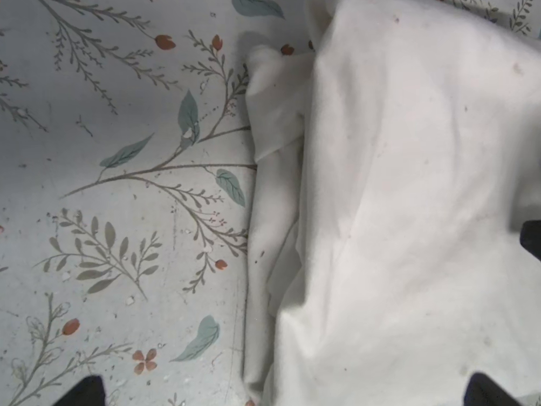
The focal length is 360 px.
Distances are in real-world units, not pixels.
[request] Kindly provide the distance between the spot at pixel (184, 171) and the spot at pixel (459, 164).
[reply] 15.6 centimeters
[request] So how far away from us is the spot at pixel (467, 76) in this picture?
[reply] 19.6 centimeters
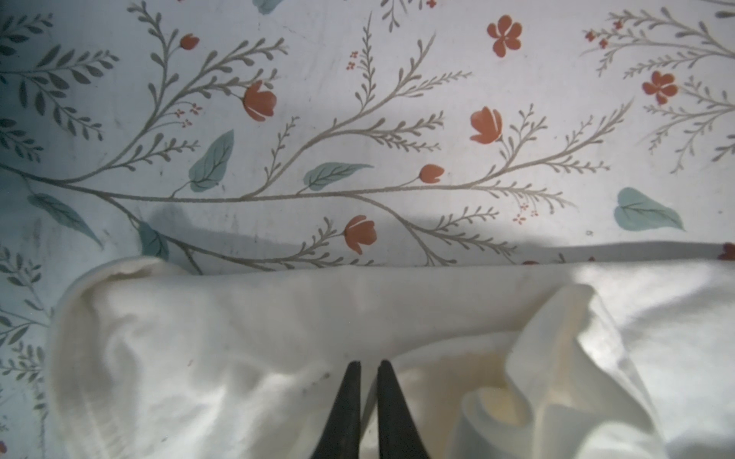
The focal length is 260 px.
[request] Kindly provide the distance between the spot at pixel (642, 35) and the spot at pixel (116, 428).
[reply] 27.1 centimeters
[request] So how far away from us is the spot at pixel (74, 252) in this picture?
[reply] 12.1 centimeters
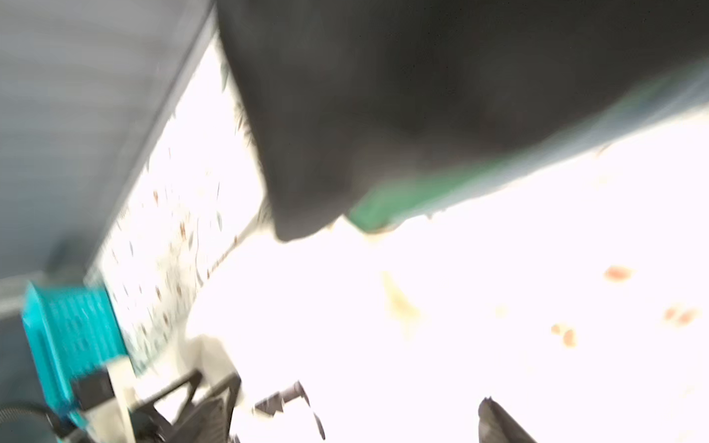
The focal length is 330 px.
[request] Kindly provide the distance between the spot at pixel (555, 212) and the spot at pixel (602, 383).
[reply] 8.5 centimeters
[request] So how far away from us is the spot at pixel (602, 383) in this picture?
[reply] 16.9 centimeters
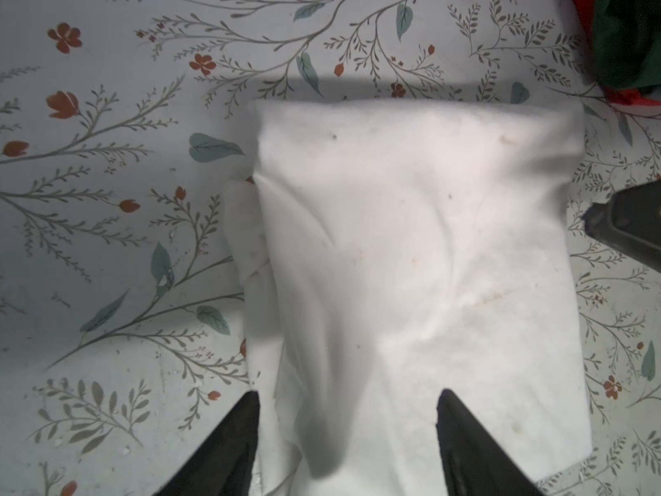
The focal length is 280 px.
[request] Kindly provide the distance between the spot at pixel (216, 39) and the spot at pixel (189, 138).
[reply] 6.8 centimeters
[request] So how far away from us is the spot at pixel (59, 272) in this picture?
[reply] 15.9 centimeters
